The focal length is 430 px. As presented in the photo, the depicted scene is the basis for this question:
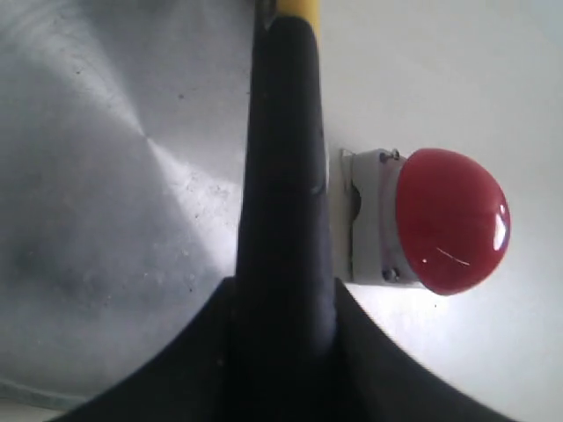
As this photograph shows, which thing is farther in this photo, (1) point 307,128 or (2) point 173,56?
(2) point 173,56

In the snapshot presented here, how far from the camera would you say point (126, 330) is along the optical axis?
167 millimetres

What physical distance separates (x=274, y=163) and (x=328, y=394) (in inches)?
1.74

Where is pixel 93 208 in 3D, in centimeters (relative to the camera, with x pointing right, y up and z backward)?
(-7.2, -0.7, -16.8)

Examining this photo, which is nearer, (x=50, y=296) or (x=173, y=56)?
(x=50, y=296)

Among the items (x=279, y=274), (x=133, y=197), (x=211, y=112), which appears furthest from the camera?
(x=211, y=112)

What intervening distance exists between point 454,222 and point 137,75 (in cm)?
17.8

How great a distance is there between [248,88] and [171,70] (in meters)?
0.042

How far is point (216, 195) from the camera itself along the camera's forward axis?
8.09 inches

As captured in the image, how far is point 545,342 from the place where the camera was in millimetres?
487

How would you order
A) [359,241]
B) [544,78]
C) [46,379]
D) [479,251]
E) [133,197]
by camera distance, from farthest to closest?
[544,78] → [359,241] → [479,251] → [133,197] → [46,379]

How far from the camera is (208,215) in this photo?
0.202 meters

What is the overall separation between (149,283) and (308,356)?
0.119 meters

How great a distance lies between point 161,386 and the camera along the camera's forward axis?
2.59 inches

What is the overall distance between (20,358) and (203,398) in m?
0.111

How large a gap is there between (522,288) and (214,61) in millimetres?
414

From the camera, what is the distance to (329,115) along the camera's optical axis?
0.901ft

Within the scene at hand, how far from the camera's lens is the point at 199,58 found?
206 mm

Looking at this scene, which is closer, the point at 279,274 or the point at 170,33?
the point at 279,274

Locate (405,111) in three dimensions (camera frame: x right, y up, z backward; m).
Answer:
(0.099, 0.063, -0.341)

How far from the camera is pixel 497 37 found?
0.503 metres

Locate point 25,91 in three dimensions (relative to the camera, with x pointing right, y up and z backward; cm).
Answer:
(-9.1, 3.6, -15.6)

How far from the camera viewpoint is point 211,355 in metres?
0.074
